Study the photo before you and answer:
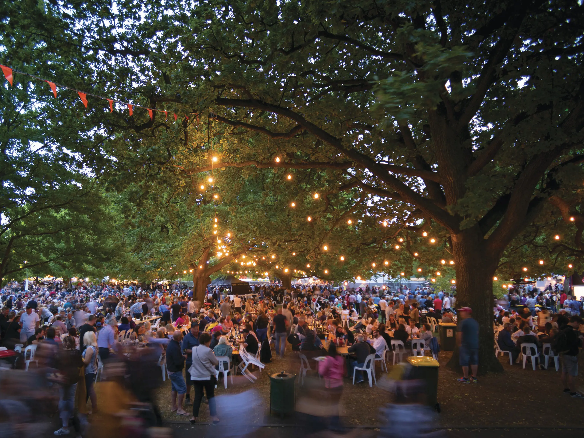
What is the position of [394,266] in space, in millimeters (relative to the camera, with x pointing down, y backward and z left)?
(2128, -18761, -4587)

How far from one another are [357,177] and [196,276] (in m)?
15.5

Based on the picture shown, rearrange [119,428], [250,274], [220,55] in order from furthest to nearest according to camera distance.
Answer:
[250,274] → [220,55] → [119,428]

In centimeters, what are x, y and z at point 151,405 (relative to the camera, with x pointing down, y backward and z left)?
(277, -585, 208)

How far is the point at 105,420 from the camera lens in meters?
4.72

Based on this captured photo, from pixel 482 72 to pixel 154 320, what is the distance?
14451mm

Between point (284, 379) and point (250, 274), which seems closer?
point (284, 379)

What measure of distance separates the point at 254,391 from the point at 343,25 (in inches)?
307

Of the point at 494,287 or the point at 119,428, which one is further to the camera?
the point at 494,287

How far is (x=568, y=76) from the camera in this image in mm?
7927

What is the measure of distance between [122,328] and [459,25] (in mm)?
12233

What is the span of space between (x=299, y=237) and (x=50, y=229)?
9.87 meters

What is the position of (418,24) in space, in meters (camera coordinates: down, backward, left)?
(-4.08, -8.74, -2.64)

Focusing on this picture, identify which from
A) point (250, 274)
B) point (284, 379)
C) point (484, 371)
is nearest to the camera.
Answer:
point (284, 379)

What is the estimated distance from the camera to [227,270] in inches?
1322

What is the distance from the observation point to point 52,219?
15.1 meters

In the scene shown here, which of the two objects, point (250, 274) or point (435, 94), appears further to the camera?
point (250, 274)

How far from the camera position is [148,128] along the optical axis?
395 inches

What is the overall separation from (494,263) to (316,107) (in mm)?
5706

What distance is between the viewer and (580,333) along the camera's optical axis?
13.7 metres

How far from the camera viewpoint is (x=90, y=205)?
15.4 m

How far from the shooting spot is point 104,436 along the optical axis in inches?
183

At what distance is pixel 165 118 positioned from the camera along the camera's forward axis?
10.4 m
